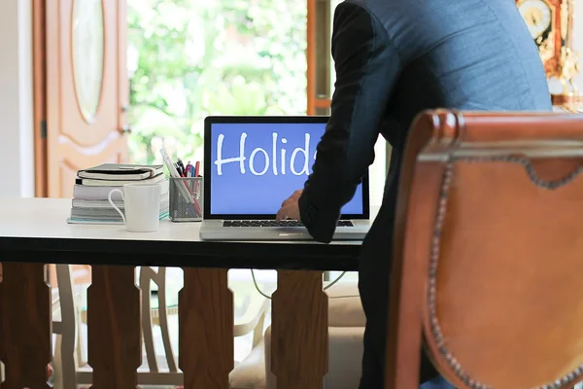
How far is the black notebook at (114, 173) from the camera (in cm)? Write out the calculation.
Opposite edges: (77, 171), (163, 173)
Real span ≈ 18.8 cm
Apparent span = √((163 - 77)² + (173 - 171)²) = 86 px
Focal length ≈ 1590 px
Depth = focal length · real span / apparent span = 1590 · 18.8 / 86 = 347.6 cm
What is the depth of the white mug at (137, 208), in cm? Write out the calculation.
Opposite edges: (108, 200), (160, 200)
Real span ≈ 11.0 cm
Apparent span = 160 - 108 = 52 px
Depth = focal length · real span / apparent span = 1590 · 11.0 / 52 = 336.3 cm
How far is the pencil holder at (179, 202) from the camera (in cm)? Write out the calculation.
Opposite edges: (186, 177), (186, 221)
Real span ≈ 9.8 cm
Apparent span = 221 - 177 = 44 px
Depth = focal length · real span / apparent span = 1590 · 9.8 / 44 = 354.1 cm
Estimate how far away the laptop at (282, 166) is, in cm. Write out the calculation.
Opposite edges: (203, 179), (368, 179)
Real span ≈ 35.8 cm
Apparent span = 368 - 203 = 165 px
Depth = focal length · real span / apparent span = 1590 · 35.8 / 165 = 345.0 cm
